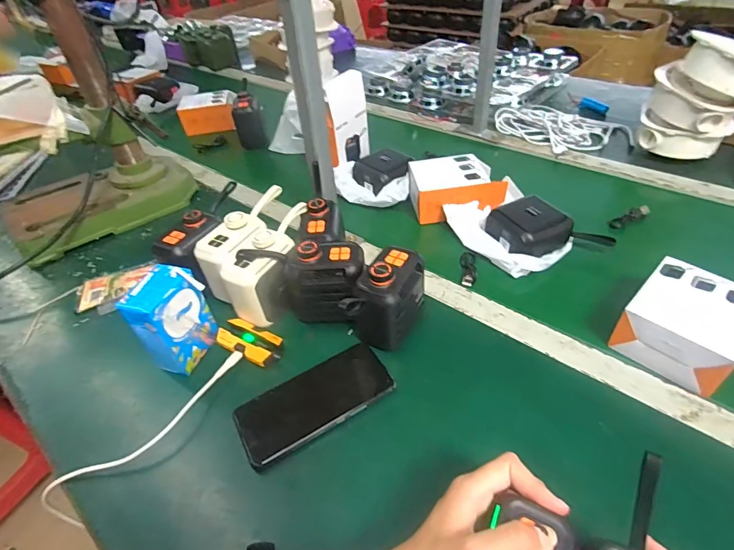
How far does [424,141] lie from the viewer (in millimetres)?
1123

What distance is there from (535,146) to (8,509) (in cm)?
154.7

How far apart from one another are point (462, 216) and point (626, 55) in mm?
1508

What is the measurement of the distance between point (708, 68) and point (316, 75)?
59.0 cm

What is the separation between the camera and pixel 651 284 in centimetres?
42.8

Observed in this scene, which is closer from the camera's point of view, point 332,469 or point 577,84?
point 332,469

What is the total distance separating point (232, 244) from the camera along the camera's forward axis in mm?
494

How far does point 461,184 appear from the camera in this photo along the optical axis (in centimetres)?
61.4

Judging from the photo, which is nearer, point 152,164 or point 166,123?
point 152,164

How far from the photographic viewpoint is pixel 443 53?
1207mm

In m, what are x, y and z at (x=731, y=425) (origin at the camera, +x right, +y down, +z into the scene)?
(0.345, 0.142, 0.368)

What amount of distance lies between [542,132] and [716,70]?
0.290 metres

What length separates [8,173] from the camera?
885 mm

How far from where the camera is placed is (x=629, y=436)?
369 mm

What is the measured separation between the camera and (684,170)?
72.0 cm

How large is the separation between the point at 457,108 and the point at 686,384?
0.835 meters

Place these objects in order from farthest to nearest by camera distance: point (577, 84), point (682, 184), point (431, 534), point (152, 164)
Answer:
point (577, 84) > point (152, 164) > point (682, 184) > point (431, 534)

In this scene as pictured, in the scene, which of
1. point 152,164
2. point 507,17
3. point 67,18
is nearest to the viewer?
point 67,18

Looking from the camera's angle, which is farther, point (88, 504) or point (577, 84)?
point (577, 84)

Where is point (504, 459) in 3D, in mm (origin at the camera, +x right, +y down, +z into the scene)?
(93, 125, 271)

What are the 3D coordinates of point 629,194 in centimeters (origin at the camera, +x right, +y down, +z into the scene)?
(54.7, -17.0, 81.6)

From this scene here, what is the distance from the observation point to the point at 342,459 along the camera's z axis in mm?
397

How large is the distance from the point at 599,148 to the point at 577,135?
51 mm
